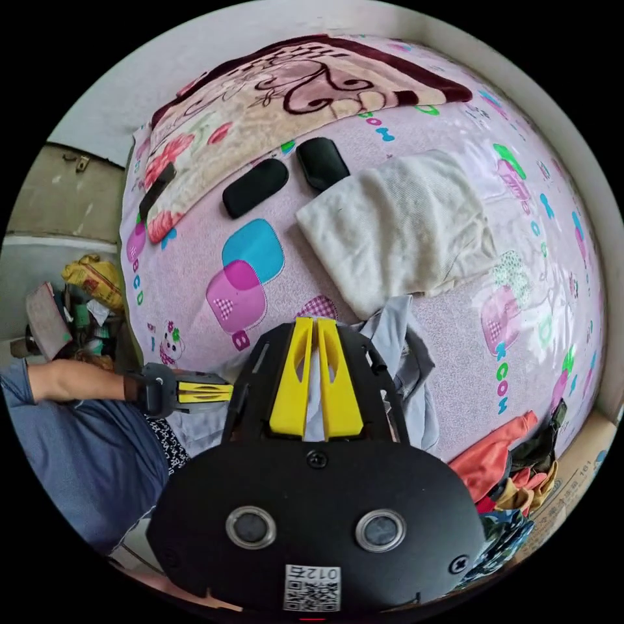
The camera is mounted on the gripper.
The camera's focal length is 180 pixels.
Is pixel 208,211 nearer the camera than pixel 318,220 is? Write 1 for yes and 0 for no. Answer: 0
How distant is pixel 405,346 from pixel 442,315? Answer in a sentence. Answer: The real-world distance between pixel 442,315 and pixel 405,346 is approximately 104 mm.
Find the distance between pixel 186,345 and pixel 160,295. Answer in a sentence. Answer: The vector from pixel 186,345 to pixel 160,295 has a length of 175 mm.
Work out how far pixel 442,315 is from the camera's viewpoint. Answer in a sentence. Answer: The camera is separated from pixel 442,315 by 295 mm.
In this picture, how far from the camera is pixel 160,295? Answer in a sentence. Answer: Seen from the camera, pixel 160,295 lies at a depth of 406 mm.
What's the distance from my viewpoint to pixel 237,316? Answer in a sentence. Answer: From where the picture was taken, pixel 237,316 is about 365 mm away.
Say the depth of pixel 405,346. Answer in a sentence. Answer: The camera depth at pixel 405,346 is 288 mm.
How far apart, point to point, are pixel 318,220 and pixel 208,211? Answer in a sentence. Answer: The estimated distance from pixel 208,211 to pixel 318,220 is 295 mm.
